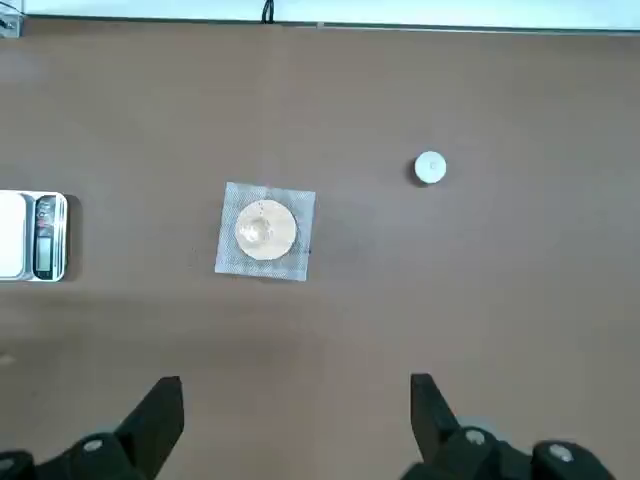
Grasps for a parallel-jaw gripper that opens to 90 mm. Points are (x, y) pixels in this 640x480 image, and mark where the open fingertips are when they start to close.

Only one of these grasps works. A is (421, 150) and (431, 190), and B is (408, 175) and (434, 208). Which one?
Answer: A

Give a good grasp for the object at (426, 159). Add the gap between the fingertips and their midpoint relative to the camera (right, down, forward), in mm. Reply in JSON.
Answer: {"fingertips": [[414, 152], [438, 187]], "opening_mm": 72, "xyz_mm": [179, -122, 660]}

